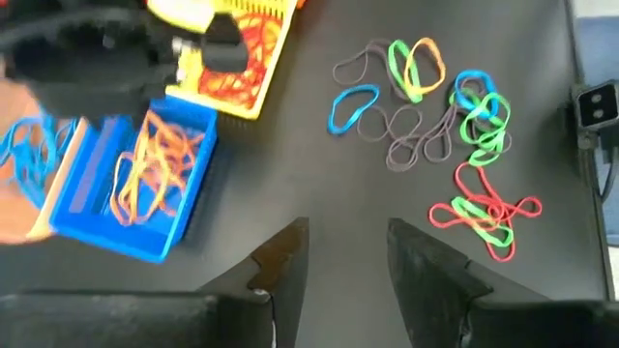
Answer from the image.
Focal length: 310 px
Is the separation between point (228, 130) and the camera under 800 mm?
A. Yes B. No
A.
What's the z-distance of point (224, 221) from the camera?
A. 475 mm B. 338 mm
B.
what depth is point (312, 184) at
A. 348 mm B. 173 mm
A.
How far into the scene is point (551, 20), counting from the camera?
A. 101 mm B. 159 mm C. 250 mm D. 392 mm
D.
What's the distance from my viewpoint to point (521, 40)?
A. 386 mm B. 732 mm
A.
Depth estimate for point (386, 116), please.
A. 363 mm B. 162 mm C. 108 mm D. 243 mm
A.
